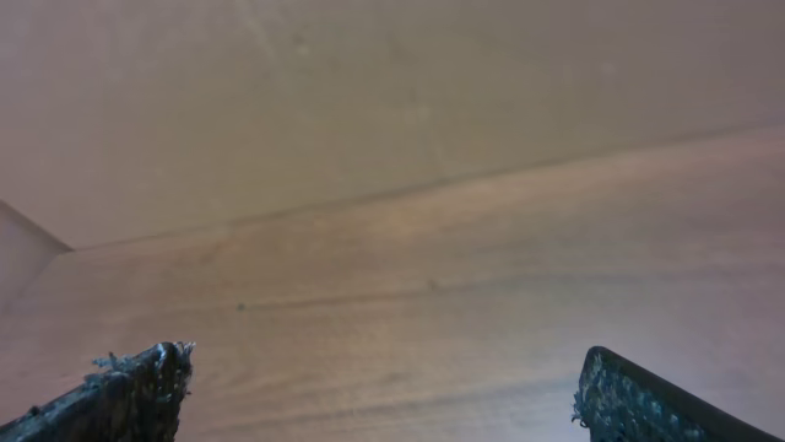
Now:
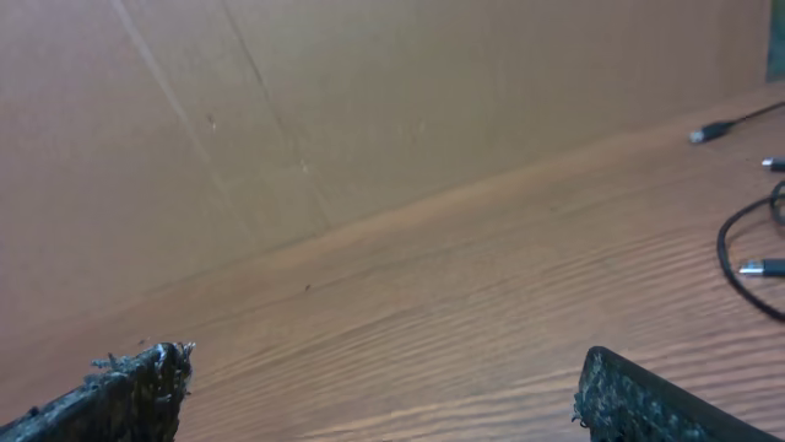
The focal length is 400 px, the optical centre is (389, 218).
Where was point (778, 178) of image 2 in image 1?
out of view
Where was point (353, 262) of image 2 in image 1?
[486, 256]
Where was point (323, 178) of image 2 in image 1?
[444, 125]
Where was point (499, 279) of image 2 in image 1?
[726, 367]
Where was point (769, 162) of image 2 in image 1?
out of view
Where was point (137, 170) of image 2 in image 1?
[206, 100]
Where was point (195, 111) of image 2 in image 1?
[276, 28]
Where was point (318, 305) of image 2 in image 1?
[449, 320]
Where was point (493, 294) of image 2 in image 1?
[720, 396]
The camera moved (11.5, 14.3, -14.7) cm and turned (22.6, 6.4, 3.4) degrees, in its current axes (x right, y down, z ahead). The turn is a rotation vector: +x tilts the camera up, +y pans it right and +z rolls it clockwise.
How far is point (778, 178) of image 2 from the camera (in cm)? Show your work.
Match in image 1: out of view, so can't triangulate
Depth ≈ 37.7 cm
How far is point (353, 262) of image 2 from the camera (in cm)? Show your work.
Match in image 1: (486, 256)
Lens distortion: small
Without the rotation = (486, 256) rotated by (-22.6, -6.4, -3.4) degrees = (455, 423)
Shift in y = 423 - 262 = 161 px
Pixels from centre = 423 - 218 = 205 px
Depth = (focal length · move down - pixels from centre · move ahead) / shift = (400 · 14.3 - 205 · (-14.7)) / 161 = (5720 - (-3013.5)) / 161 = 8733.5 / 161 = 54.2 cm
